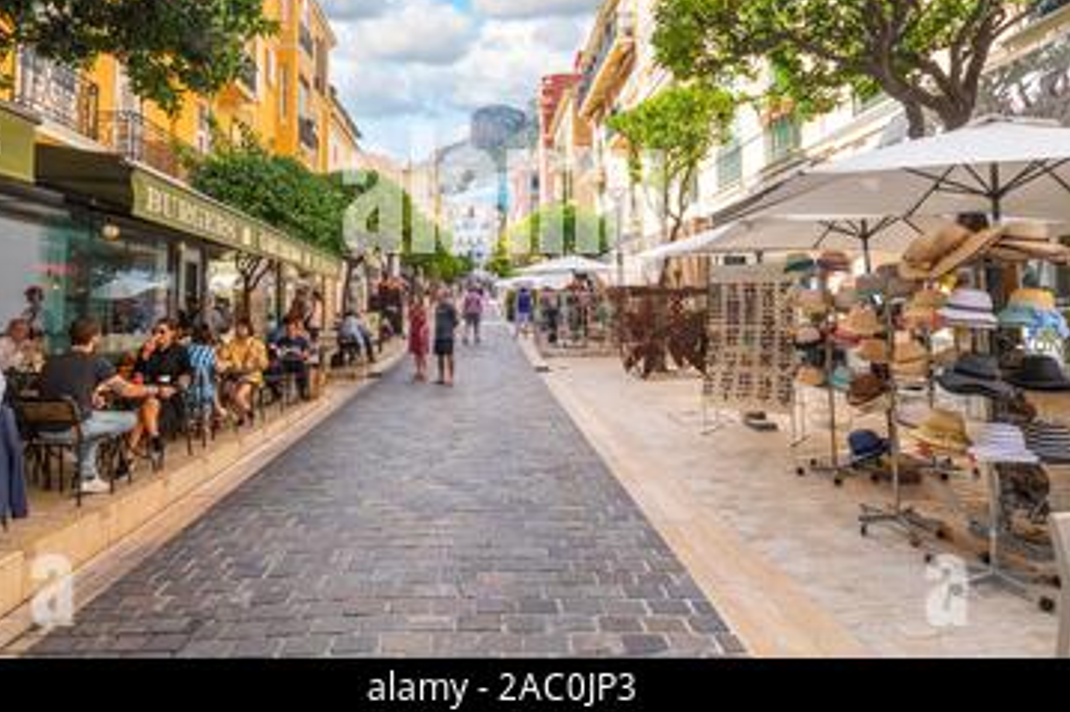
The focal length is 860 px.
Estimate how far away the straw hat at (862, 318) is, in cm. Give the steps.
Opposite edges: (838, 325), (881, 325)
Actual size ≈ 34.6 cm
Size in the image = 881 - 838 = 43 px
Distance from the camera = focal length × actual size / size in the image = 860 × 34.6 / 43 = 692.0 cm
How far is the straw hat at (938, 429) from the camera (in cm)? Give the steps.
Opposite edges: (913, 437), (968, 437)
Actual size ≈ 35.9 cm
Size in the image = 968 - 913 = 55 px
Distance from the camera = focal length × actual size / size in the image = 860 × 35.9 / 55 = 561.3 cm
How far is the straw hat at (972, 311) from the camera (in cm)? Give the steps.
Opposite edges: (940, 310), (994, 310)
Actual size ≈ 32.9 cm
Size in the image = 994 - 940 = 54 px
Distance from the camera = focal length × actual size / size in the image = 860 × 32.9 / 54 = 524.0 cm
